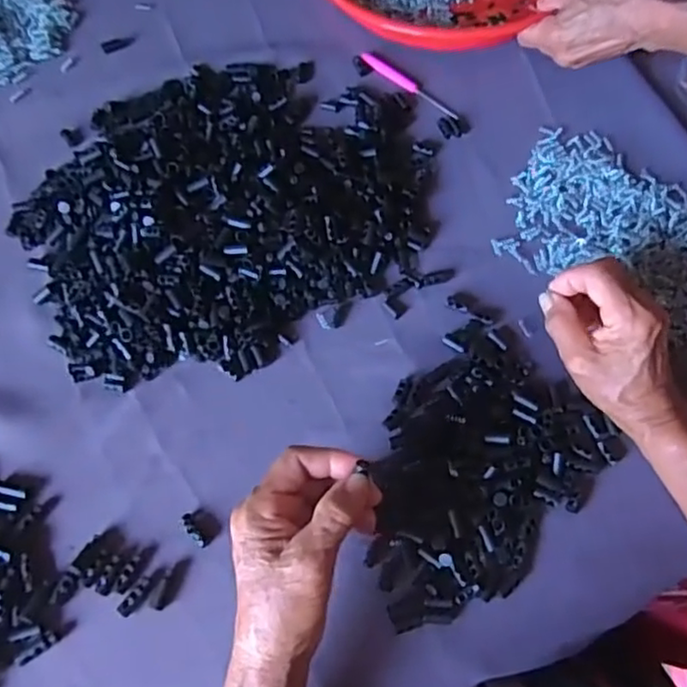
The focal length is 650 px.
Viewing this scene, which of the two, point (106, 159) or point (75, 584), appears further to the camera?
point (106, 159)

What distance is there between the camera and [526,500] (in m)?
0.423

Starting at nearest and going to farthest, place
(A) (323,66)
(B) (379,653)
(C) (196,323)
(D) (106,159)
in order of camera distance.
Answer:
(B) (379,653)
(C) (196,323)
(D) (106,159)
(A) (323,66)

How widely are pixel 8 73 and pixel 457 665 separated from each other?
609 mm

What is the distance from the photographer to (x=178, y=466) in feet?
1.522

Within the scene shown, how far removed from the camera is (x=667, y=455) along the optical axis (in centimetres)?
40.5

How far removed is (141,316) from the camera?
18.69 inches

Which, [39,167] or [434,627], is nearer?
[434,627]

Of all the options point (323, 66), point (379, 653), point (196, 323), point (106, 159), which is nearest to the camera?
point (379, 653)

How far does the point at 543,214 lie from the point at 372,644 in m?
0.343

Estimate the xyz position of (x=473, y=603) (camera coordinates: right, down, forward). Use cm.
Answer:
(8.2, 16.4, 40.7)

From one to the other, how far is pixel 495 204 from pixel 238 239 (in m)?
0.210

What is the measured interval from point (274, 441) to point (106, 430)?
4.62 inches

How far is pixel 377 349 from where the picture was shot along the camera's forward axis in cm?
48.3

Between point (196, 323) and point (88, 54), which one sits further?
point (88, 54)

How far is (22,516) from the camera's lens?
451 millimetres

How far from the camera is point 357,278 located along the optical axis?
49.6cm

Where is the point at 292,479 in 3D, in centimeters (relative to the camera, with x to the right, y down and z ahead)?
(-2.7, 7.5, 36.5)

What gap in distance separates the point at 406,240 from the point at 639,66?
298 millimetres

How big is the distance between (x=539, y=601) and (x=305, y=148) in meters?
0.387

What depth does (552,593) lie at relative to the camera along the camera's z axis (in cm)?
40.8

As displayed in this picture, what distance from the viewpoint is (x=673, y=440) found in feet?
1.319

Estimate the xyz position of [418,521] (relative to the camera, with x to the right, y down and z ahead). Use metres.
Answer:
(0.050, 0.117, 0.427)
